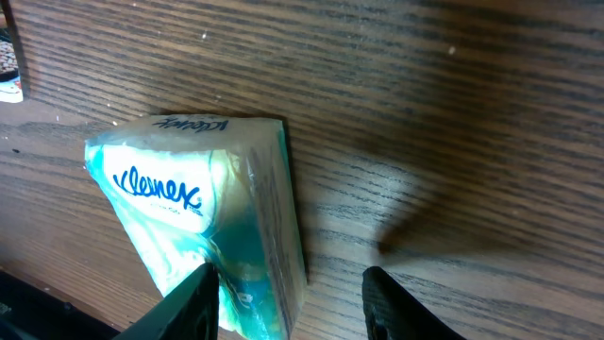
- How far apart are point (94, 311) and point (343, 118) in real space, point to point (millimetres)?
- Looks like 269 mm.
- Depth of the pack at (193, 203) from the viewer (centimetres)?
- Roughly 7.3 cm.
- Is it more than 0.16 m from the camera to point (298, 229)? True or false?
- false
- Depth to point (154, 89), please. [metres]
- Looks like 0.097 m.
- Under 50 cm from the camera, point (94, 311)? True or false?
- true
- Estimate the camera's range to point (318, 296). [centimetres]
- Looks like 12.2 cm.
